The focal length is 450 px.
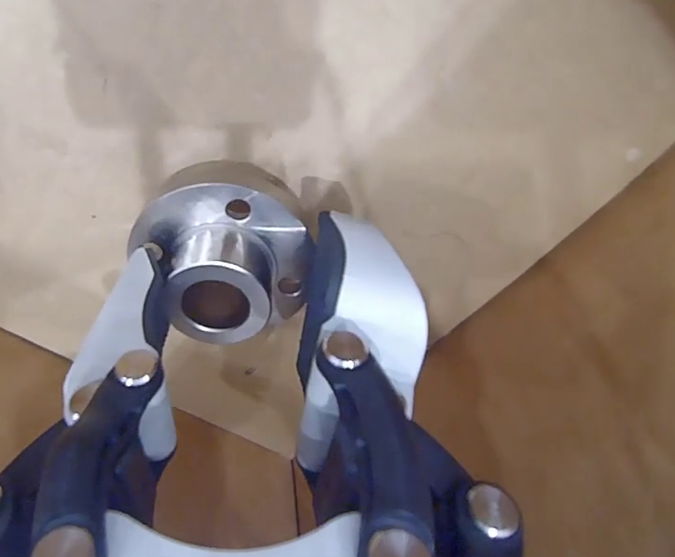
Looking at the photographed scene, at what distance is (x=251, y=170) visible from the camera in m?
0.125

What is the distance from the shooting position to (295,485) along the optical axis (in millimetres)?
205

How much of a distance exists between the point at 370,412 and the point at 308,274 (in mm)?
51

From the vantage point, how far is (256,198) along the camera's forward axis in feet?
0.370

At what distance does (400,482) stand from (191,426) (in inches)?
5.42

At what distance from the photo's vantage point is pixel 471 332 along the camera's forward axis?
0.574 feet

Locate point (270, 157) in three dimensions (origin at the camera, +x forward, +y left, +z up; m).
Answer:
(0.129, 0.020, 0.036)

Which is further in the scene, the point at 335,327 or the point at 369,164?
the point at 369,164

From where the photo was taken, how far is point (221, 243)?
0.111 m

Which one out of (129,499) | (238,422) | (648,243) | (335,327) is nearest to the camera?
(129,499)

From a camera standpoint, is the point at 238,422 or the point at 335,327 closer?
the point at 335,327

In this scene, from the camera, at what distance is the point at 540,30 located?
0.121 meters

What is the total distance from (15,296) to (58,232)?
0.034 metres

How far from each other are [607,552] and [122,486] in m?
0.111

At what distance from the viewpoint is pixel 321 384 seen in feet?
0.291

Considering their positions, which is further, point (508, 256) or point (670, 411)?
point (508, 256)

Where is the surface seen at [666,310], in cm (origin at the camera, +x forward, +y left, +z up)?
(12.9, -8.5, -0.8)

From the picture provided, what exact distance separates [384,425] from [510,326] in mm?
98

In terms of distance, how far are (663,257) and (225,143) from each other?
12.7cm

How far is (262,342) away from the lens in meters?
0.170

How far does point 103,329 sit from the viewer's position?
0.294ft

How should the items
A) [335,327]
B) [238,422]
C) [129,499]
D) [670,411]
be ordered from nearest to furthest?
[129,499] < [335,327] < [670,411] < [238,422]

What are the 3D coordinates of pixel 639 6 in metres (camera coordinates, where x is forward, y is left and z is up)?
(0.121, -0.079, 0.071)
